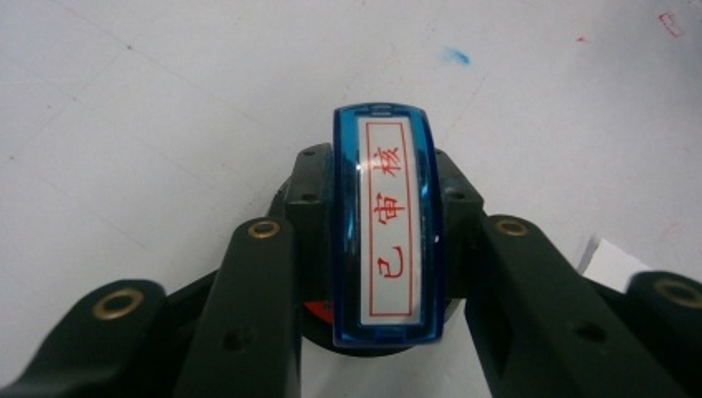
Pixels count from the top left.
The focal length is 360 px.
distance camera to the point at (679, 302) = 6.0 centimeters.
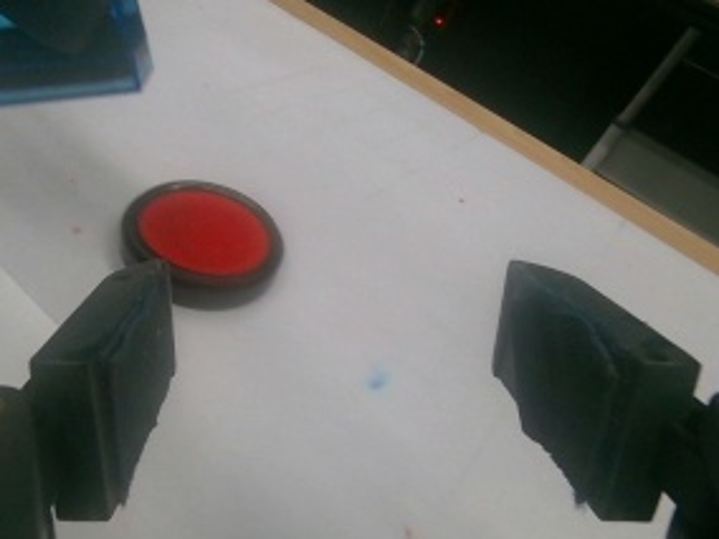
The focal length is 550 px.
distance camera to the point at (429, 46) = 180.4 centimeters.
